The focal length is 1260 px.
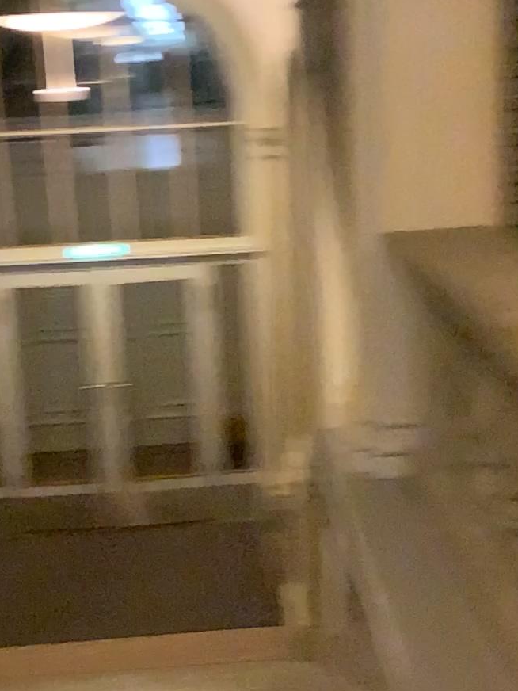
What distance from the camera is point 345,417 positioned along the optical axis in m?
4.64

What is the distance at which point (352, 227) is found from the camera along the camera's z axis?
14.6 feet

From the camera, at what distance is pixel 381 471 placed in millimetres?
4327

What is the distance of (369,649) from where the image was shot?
348 centimetres

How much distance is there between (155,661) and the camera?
4.57 m

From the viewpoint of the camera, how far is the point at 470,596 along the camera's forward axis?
311 cm

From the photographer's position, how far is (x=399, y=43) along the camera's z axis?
14.0 feet
